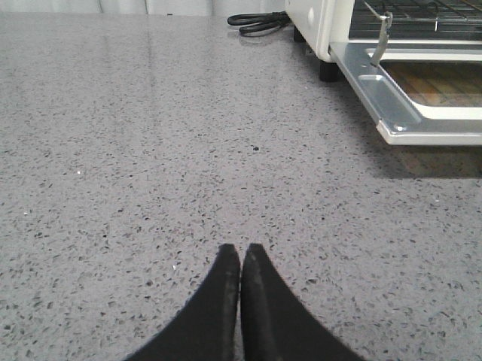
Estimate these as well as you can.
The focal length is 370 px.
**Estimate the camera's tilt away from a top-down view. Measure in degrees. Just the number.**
54

